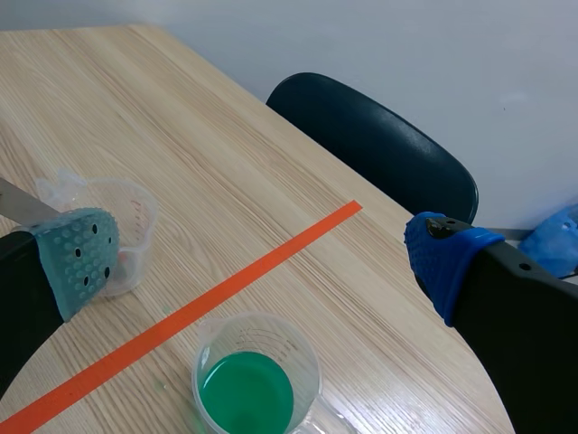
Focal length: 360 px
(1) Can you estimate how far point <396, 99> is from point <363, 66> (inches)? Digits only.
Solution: 6.4
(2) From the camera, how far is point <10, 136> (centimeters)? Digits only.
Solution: 45.8
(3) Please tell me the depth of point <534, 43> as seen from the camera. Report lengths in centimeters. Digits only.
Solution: 99.4
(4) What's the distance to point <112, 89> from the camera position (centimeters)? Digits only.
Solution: 58.7
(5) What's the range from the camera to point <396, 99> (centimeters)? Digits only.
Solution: 104.7
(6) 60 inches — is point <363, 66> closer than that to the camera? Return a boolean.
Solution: true
